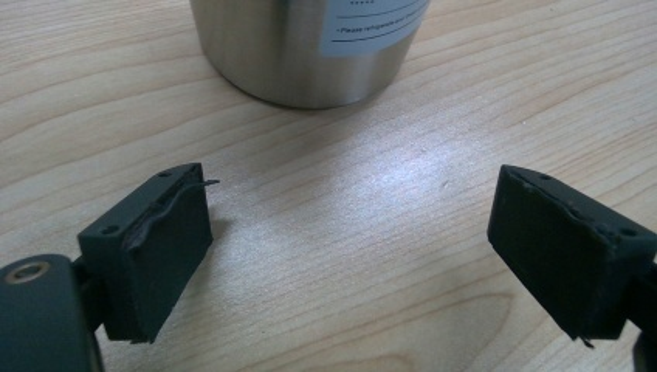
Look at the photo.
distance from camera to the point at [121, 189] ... 106 millimetres
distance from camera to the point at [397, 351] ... 97 millimetres
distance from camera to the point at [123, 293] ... 63 millimetres
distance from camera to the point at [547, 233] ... 76 millimetres
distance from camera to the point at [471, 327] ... 102 millimetres
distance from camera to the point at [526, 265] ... 84 millimetres
